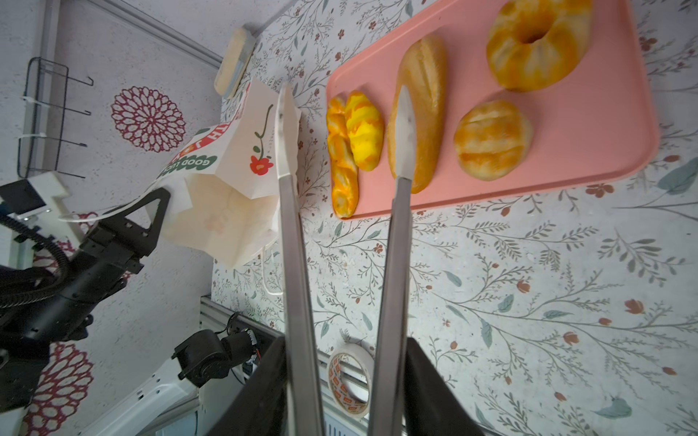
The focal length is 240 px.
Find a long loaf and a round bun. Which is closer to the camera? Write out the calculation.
Long loaf: at (427, 106), depth ~ 30.2 cm
Round bun: at (492, 139), depth ~ 25.4 cm
Compare the depths: 25.4 < 30.2
Closer: round bun
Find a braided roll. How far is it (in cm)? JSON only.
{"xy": [341, 166], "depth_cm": 41.1}
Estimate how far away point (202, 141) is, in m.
0.360
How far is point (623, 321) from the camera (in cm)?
22.3
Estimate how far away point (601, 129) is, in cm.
23.6
